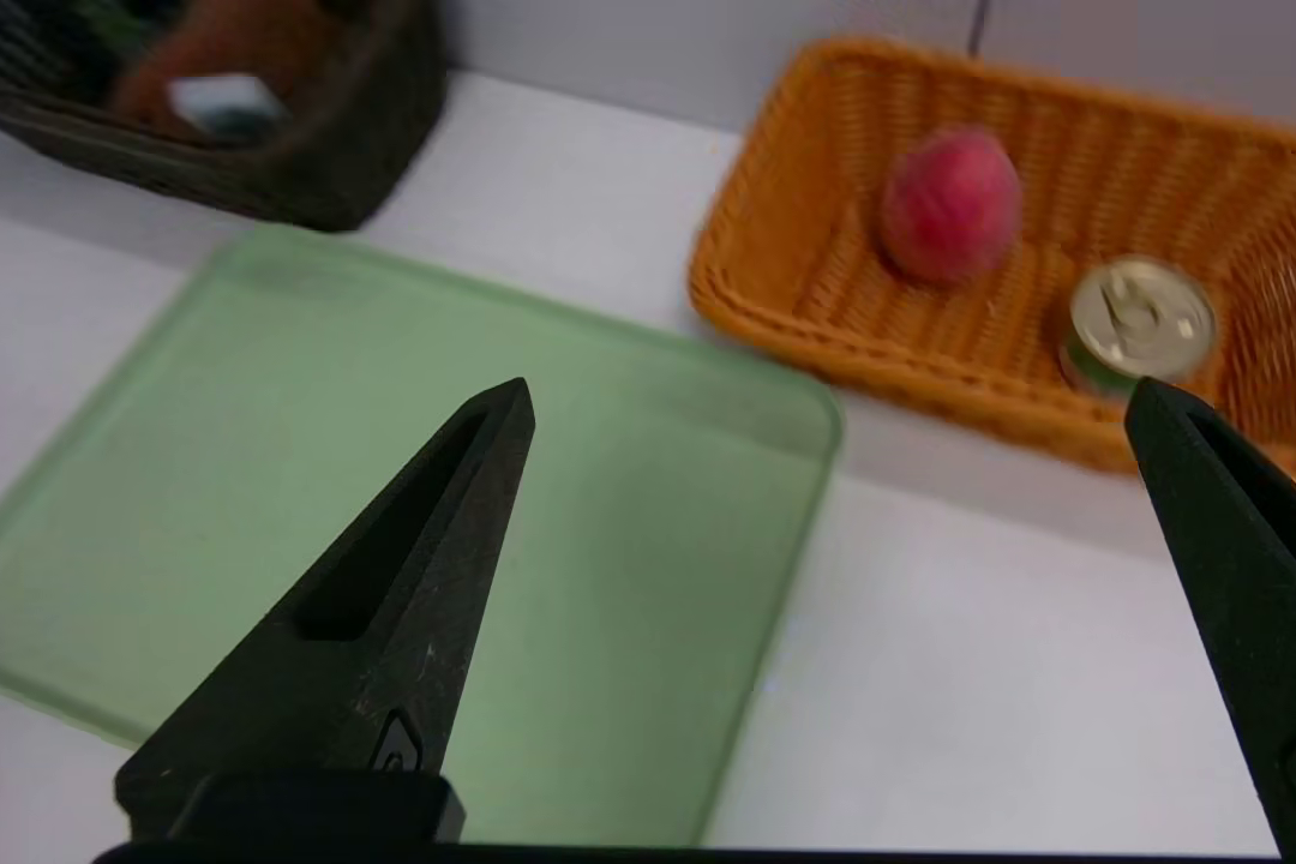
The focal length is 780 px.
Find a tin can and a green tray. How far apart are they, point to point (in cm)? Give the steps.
Tin can: at (1141, 317), depth ≈ 36.8 cm
Green tray: at (167, 576), depth ≈ 36.8 cm
Offset across the image ≈ 48.0 cm
Depth offset = 36.8 − 36.8 = 0.0 cm
Distance = √(offset across the image² + depth offset²) = √(48.0² + 0.0²) = 48.0 cm
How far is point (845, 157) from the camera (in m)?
0.442
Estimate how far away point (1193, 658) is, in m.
0.346
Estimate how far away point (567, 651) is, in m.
0.350
